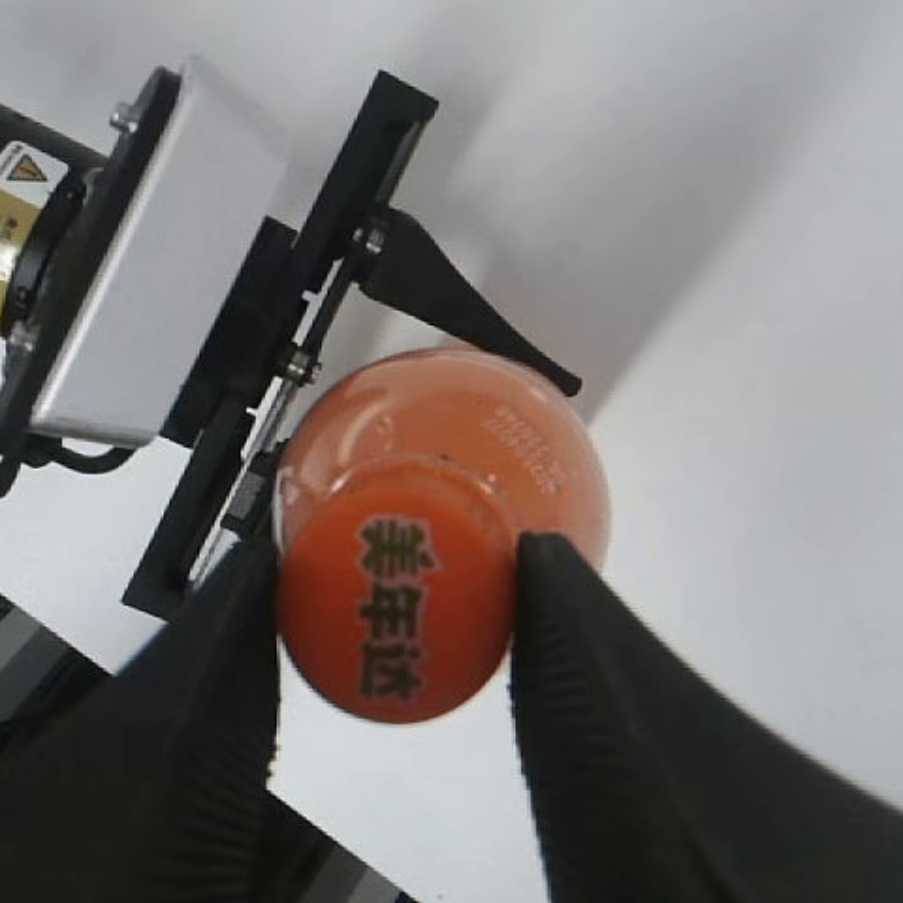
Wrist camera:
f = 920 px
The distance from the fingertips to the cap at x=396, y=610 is 1.0 centimeters.
